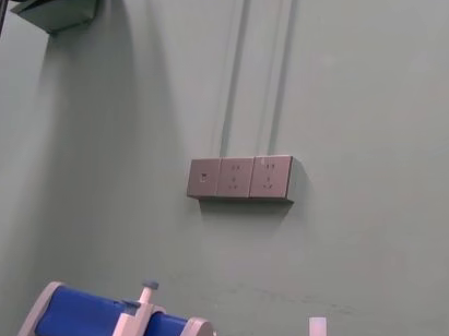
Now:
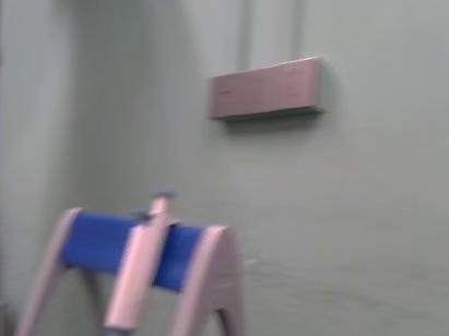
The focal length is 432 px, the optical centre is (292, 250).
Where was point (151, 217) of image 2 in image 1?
[136, 306]
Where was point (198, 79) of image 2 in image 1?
[179, 158]
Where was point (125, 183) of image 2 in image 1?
[95, 246]
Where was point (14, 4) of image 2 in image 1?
[3, 64]
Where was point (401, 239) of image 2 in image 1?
[358, 325]
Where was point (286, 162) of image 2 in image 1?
[257, 243]
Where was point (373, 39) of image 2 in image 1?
[341, 146]
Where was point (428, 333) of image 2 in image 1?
out of view
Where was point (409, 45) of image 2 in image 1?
[371, 155]
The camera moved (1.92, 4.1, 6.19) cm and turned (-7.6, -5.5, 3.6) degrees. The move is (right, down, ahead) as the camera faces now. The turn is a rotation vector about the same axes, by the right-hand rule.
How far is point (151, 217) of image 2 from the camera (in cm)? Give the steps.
Match in image 1: (136, 306)
Lens distortion: small
With the camera's turn undone = (136, 306) rotated by (7.6, 5.5, -3.6) degrees = (185, 256)
Disparity in y = 256 - 217 = 39 px
Pixels from centre = 256 - 250 = 6 px
Depth = (focal length * move down - pixels from centre * move ahead) / disparity = (432 * 4.1 - 6 * 6.19) / 39 = (1771.2 - 37.14) / 39 = 1734.06 / 39 = 44.5 cm
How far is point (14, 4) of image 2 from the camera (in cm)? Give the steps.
Match in image 1: (3, 64)
Lens distortion: too large to triangulate
Estimated depth ~ 153.9 cm
